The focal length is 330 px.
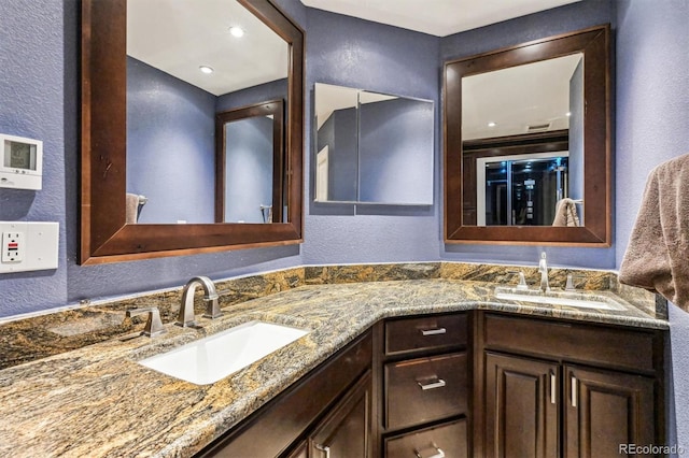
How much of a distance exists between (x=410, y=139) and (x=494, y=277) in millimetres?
972

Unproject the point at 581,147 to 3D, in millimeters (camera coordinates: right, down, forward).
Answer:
(1271, -435, 1758)

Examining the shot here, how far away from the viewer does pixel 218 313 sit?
1.17 m

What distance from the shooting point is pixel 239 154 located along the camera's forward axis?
1.39 m

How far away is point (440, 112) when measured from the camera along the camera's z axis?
82.6 inches

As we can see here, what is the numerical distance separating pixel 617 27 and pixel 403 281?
5.70ft

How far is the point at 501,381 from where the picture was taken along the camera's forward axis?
1459mm

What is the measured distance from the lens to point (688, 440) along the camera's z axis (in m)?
1.03

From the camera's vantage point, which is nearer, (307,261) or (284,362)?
(284,362)

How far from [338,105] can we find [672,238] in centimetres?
154

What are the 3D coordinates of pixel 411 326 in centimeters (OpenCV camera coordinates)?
(29, 42, 140)

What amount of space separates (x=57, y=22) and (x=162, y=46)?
0.28 metres

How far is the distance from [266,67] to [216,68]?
319 millimetres

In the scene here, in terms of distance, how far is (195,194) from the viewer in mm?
1201

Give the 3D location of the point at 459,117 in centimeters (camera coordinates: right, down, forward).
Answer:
(71, -69, 203)

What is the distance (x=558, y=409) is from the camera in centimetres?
134

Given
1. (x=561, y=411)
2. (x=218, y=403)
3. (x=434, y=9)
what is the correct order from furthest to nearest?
(x=434, y=9) > (x=561, y=411) > (x=218, y=403)

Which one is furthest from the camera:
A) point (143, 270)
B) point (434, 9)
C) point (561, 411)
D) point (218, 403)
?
point (434, 9)

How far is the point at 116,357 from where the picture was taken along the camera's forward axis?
2.71ft

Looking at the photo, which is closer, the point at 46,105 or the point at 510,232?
the point at 46,105

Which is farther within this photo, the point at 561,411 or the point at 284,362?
the point at 561,411

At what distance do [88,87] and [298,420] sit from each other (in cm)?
103

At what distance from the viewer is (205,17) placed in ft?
3.96
